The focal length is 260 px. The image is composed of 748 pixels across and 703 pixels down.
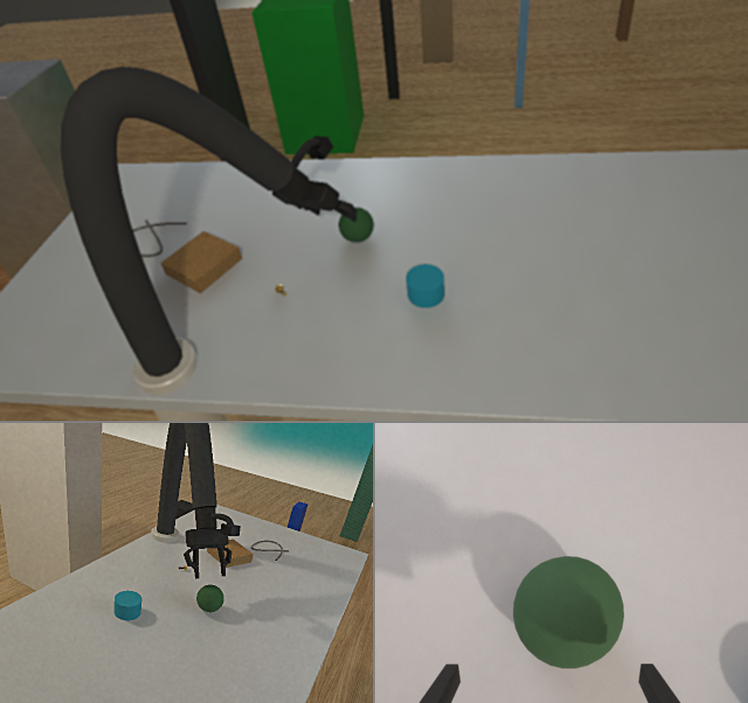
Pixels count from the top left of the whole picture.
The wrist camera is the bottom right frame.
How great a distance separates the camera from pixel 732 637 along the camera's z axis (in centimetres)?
20.8

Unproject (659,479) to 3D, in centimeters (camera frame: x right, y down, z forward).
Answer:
(8.6, -7.4, 23.5)

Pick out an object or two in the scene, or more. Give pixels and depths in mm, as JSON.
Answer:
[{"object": "ball", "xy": [568, 612], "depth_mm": 122}]

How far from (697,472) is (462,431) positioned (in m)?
0.210

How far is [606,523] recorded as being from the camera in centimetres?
21.3

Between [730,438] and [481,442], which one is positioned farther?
[730,438]

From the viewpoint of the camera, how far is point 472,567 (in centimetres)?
18.1

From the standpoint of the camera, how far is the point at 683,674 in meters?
0.192

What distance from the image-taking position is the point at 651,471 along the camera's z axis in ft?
0.775

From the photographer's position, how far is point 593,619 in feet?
0.405

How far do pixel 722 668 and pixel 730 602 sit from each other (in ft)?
0.174

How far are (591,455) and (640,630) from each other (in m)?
0.151

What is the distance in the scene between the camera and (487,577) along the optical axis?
0.181 metres

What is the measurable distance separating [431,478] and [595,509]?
131mm

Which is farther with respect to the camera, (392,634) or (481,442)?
(481,442)

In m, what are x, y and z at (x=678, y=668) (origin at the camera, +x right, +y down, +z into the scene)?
(0.086, 0.078, 0.192)

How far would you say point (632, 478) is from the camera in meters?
0.230

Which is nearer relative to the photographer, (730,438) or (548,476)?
(548,476)
